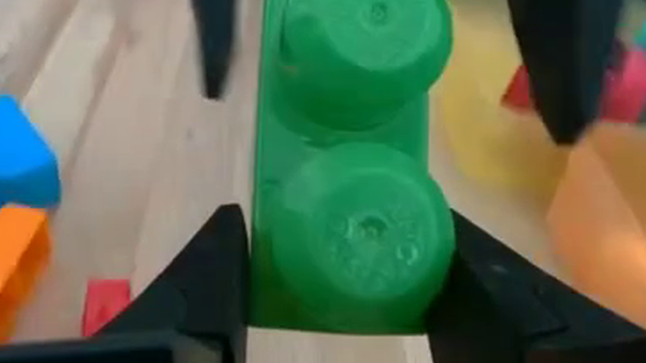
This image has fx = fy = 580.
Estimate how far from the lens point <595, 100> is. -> about 4.4 inches
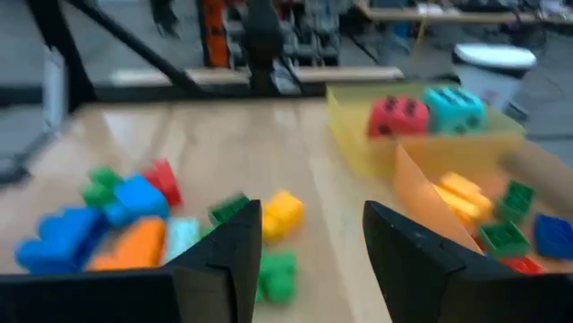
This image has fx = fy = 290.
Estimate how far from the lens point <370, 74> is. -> about 28.5 inches
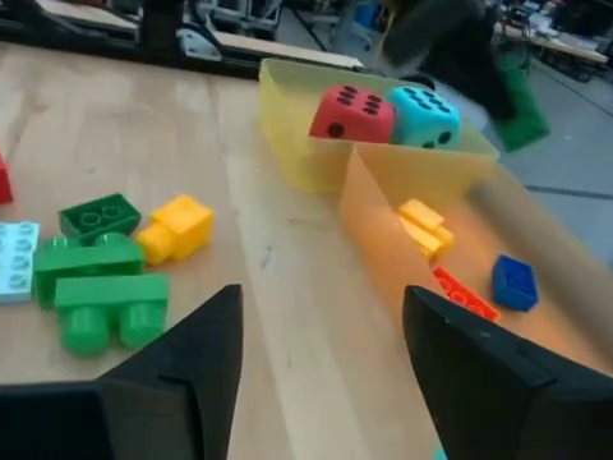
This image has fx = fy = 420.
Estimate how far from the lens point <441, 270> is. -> about 14.1 inches
